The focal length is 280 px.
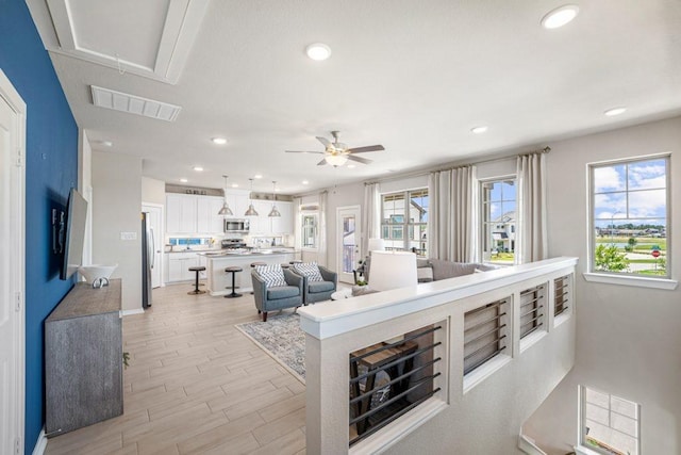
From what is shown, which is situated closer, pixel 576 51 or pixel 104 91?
pixel 576 51

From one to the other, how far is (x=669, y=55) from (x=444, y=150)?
2621 millimetres

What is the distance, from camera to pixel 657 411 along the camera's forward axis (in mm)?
3320

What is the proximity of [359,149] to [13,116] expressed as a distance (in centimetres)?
273

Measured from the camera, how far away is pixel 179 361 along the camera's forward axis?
324 centimetres

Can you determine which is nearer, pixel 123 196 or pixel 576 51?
pixel 576 51

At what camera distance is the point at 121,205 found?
4.75m

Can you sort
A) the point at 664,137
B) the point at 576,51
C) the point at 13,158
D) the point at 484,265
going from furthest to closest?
1. the point at 484,265
2. the point at 664,137
3. the point at 576,51
4. the point at 13,158

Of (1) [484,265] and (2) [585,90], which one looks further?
(1) [484,265]

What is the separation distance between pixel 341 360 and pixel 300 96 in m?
2.36

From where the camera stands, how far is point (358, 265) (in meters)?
7.52

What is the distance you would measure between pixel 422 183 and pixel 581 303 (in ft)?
10.8

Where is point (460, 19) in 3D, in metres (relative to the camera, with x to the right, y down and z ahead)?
(0.72, -1.25, 1.69)

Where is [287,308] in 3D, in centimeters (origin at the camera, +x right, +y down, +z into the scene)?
(-94, 145, 501)

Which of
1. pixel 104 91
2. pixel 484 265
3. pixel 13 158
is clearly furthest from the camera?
pixel 484 265

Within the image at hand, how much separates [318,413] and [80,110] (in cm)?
384

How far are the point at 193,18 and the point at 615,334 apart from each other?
545 centimetres

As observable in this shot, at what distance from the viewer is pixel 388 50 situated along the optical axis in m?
1.99

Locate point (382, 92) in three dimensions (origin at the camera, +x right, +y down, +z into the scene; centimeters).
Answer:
(39, -126, 261)

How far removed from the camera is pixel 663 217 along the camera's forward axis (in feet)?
11.0

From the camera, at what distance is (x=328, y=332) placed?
1.21 m

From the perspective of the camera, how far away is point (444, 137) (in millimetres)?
3934

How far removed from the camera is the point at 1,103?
1.31 m
